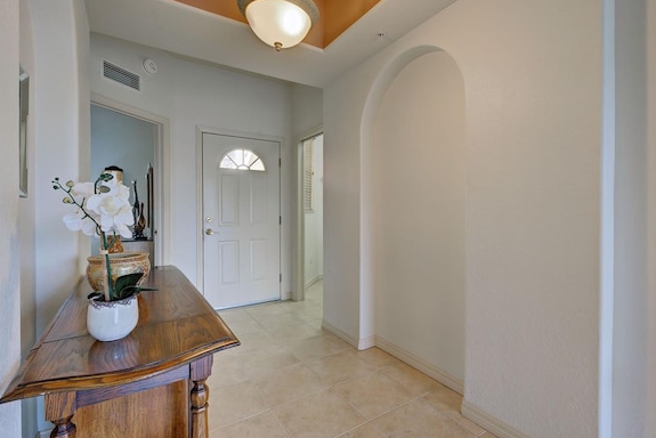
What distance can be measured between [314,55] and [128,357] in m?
2.35

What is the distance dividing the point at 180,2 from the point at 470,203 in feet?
6.75

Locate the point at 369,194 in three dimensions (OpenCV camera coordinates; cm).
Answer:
(36, -21, 267)

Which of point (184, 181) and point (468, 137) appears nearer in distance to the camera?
point (468, 137)

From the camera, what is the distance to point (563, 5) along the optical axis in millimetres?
1348

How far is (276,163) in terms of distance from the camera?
4017 millimetres

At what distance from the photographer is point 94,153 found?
15.0 ft

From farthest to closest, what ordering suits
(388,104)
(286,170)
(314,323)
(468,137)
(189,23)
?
(286,170) > (314,323) > (388,104) > (189,23) > (468,137)

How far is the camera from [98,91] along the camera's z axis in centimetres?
259

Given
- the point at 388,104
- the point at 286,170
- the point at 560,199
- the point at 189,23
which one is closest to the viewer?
the point at 560,199

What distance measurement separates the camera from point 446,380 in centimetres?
206

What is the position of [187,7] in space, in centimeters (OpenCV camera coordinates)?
(-83, -126, 195)

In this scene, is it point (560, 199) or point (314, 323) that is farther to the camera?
point (314, 323)

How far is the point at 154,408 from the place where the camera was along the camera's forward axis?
1.17 metres

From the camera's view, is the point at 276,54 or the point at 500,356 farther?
the point at 276,54

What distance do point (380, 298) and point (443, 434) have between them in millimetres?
1163

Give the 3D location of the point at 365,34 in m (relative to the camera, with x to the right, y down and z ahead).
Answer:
(0.27, -1.27, 2.19)

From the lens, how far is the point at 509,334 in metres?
1.55

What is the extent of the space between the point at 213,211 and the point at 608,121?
3420 millimetres

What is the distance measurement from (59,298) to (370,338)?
2102 millimetres

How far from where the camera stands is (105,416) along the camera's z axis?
1.11 metres

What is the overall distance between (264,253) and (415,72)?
2668 millimetres

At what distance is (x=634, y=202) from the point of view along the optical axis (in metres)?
1.26
